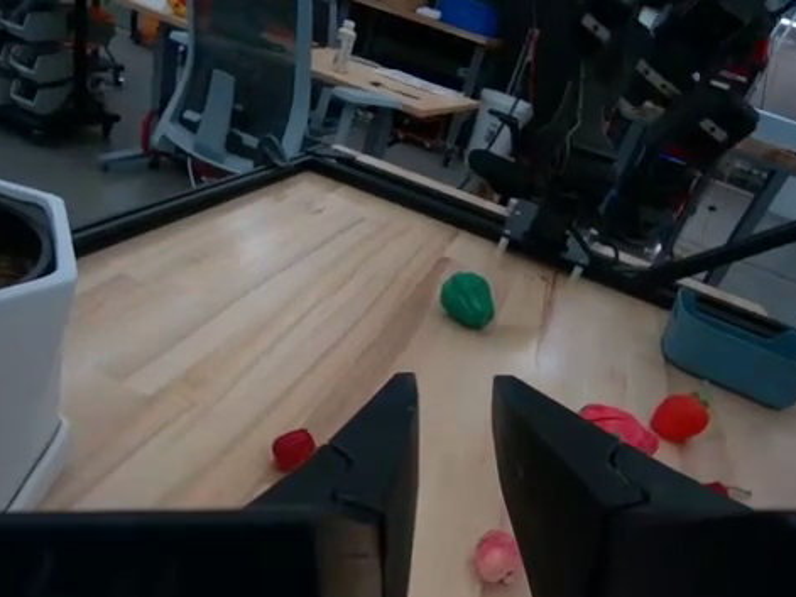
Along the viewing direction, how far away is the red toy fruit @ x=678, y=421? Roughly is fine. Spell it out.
Forty-seven centimetres
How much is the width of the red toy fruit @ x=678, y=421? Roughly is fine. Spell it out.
Four centimetres
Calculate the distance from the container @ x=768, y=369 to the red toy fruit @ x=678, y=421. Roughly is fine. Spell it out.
Eighteen centimetres
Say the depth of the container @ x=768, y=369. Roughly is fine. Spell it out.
Fifty-six centimetres
